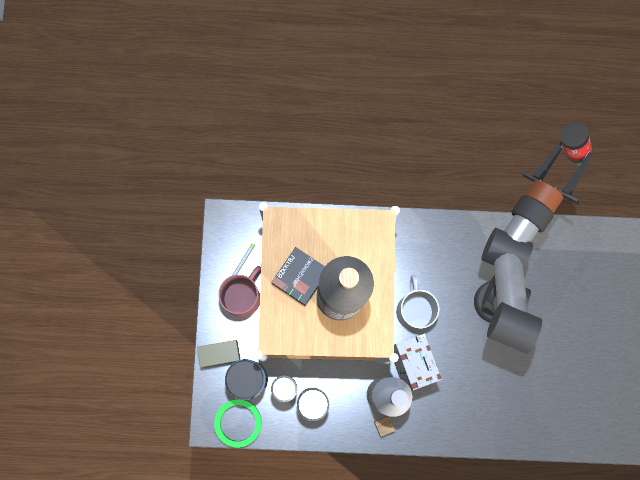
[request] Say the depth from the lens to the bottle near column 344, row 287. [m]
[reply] 1.29
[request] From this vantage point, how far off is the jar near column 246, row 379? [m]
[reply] 1.70
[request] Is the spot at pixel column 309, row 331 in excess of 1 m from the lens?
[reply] yes
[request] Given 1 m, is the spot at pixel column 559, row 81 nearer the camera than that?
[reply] no
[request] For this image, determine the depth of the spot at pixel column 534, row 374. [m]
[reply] 1.86
